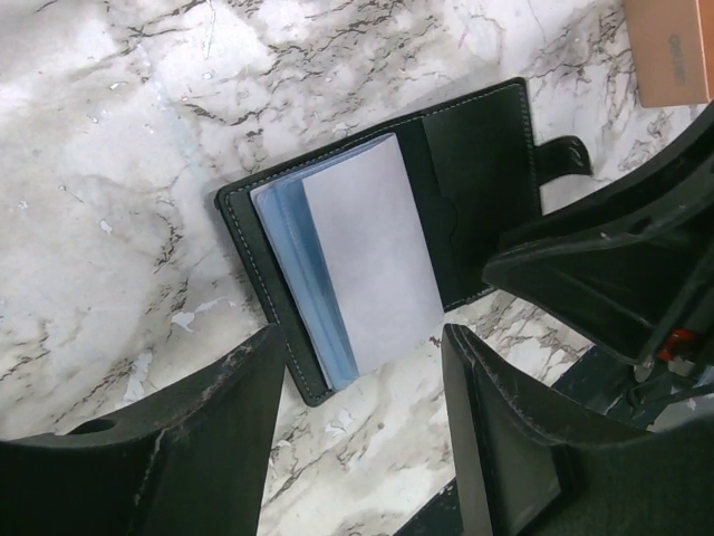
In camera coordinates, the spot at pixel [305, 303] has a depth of 20 cm.
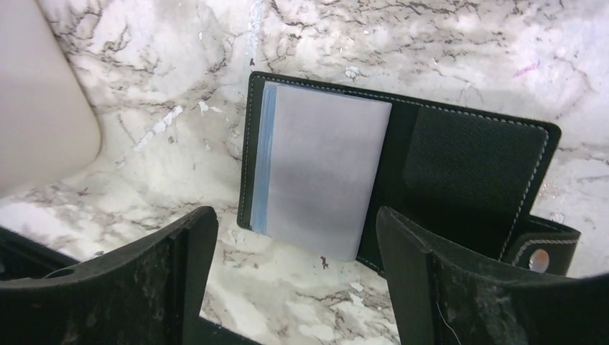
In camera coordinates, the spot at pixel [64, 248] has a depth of 30 cm.
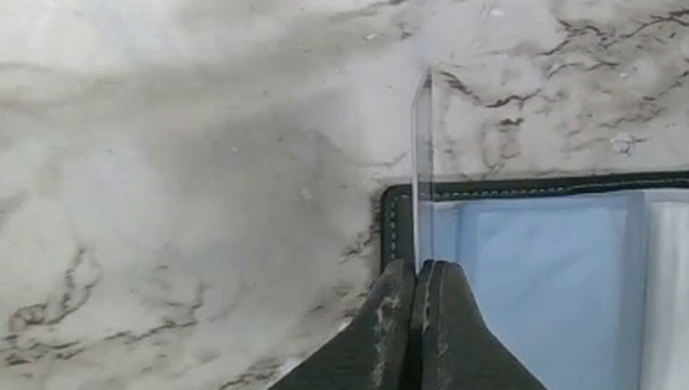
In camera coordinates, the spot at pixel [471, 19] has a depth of 22 cm.
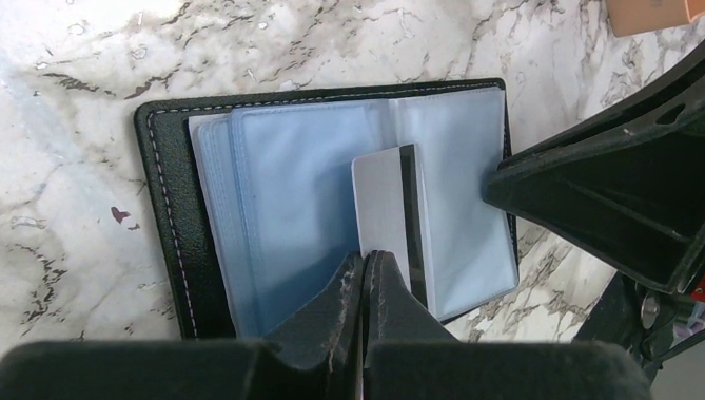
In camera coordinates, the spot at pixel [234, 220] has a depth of 13 cm.
